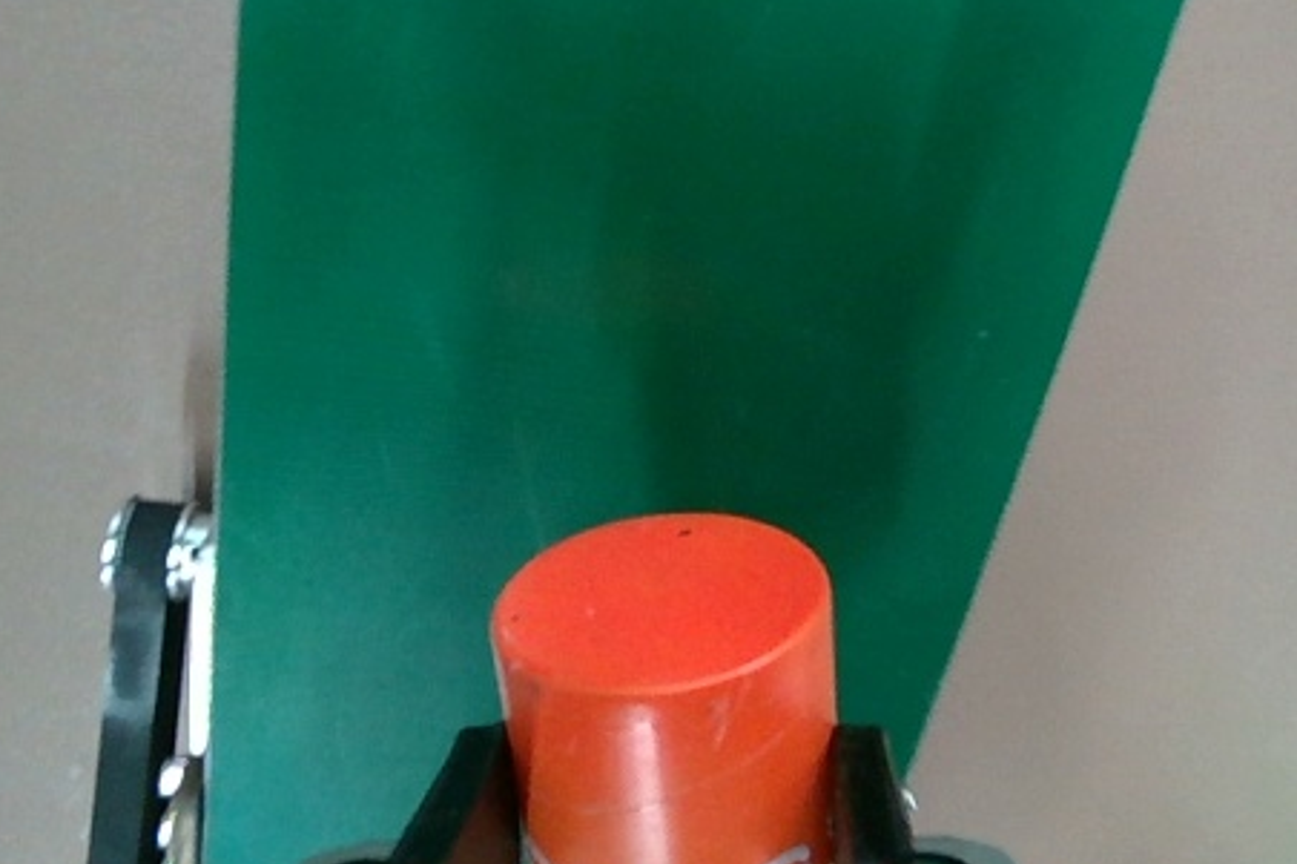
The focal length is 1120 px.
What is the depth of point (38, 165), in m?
0.233
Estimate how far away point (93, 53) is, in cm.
22.6
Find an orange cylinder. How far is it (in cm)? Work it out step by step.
Pixel: (661, 641)
Edge pixels: (522, 780), (829, 776)
Span in pixels = √((829 - 522)² + (780 - 776)²) = 307 px
Physical span ≈ 4.0 cm
Depth = focal length × physical span / span in pixels = 1120 × 4.0 / 307 = 14.6 cm
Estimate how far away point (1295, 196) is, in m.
0.289
